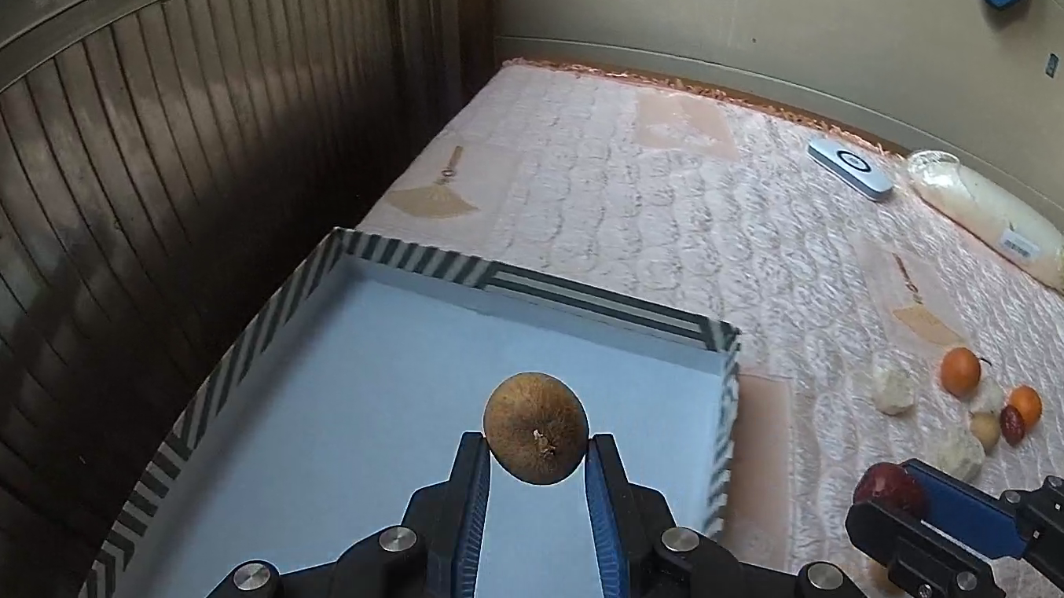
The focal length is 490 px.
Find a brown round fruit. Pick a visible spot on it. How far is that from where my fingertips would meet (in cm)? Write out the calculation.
Where the fingertips would meet: at (533, 461), depth ≈ 13.1 cm
Brown round fruit: at (533, 419), depth ≈ 11.2 cm
Ahead = object depth − fingertip depth = 11.2 − 13.1 = -1.9 cm
Right of the fingertips ≈ 0.0 cm
Down from the fingertips ≈ -1.5 cm
Straight-line distance = √(ahead² + right² + down²) = √((-1.9)² + 0.0² + (-1.5)²) = 2.4 cm
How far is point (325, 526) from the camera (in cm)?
18.2
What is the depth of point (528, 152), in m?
0.391
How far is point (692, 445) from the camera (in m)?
0.214
